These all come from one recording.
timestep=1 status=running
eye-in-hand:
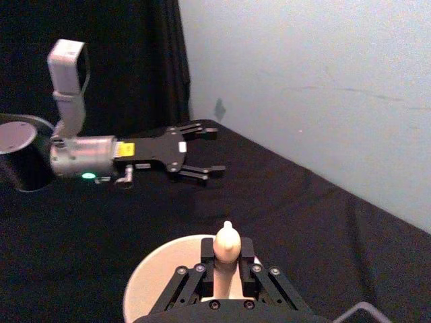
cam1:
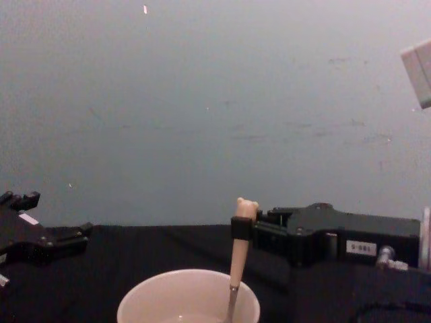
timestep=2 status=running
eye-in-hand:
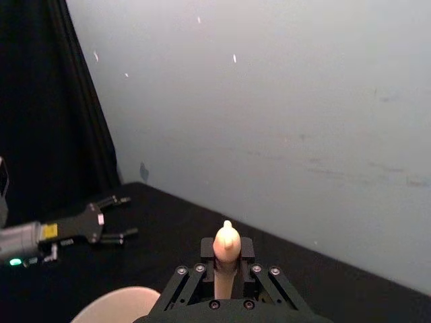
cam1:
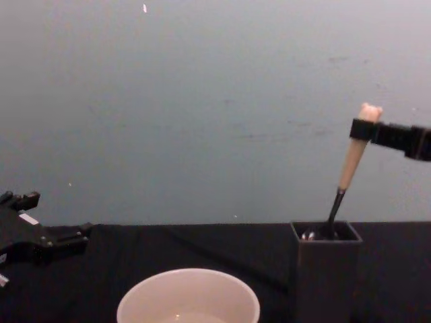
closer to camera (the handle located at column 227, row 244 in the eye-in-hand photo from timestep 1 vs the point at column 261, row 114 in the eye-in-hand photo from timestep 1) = The handle located at column 227, row 244 in the eye-in-hand photo from timestep 1.
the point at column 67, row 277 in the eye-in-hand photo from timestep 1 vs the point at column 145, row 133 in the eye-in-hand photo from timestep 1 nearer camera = The point at column 67, row 277 in the eye-in-hand photo from timestep 1.
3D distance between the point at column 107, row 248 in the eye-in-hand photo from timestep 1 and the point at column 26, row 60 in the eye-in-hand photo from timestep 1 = 680 millimeters.
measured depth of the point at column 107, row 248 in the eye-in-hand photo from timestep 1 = 385 millimeters.
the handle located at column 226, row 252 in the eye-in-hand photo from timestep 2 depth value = 143 millimeters.
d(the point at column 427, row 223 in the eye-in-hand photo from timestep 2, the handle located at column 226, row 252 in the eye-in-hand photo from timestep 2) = 345 millimeters.
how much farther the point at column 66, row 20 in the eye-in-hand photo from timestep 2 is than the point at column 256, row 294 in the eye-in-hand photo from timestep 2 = 772 millimeters.
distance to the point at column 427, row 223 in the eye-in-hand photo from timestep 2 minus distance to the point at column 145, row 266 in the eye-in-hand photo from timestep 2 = -172 millimeters.
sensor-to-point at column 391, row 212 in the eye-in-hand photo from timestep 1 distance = 420 millimeters.
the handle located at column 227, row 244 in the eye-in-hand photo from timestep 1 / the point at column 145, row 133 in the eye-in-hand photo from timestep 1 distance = 743 millimeters.
